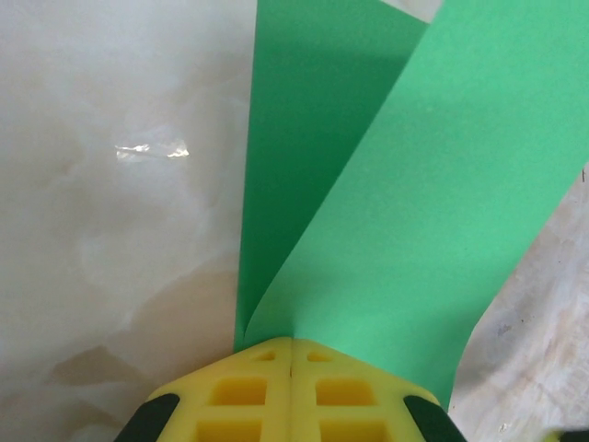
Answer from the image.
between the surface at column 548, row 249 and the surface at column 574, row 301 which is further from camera the surface at column 574, row 301
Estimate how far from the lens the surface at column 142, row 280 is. approximately 69 mm
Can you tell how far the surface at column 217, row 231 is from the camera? approximately 76 mm
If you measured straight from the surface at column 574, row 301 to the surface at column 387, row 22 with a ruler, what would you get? approximately 231 mm
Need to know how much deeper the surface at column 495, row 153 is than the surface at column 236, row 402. approximately 58 mm
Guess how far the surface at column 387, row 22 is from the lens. approximately 91 mm
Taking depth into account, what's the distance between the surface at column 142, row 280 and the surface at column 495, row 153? approximately 126 mm
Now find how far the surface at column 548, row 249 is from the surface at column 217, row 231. approximately 184 mm
